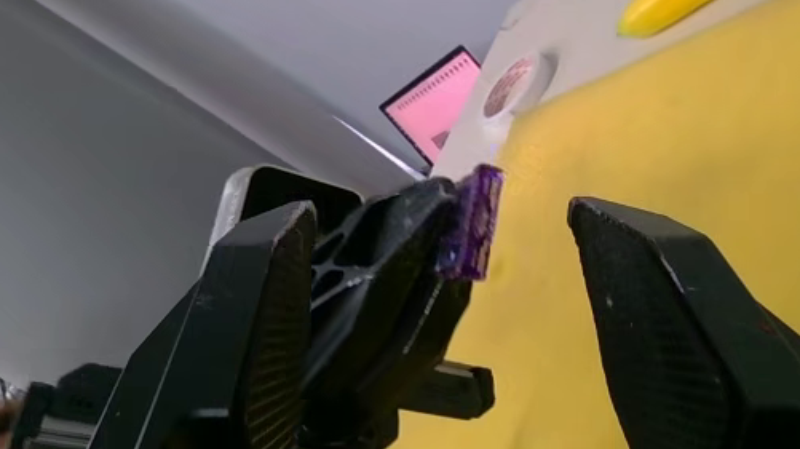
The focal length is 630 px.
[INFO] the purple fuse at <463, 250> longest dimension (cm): 2
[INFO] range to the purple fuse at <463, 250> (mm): 111
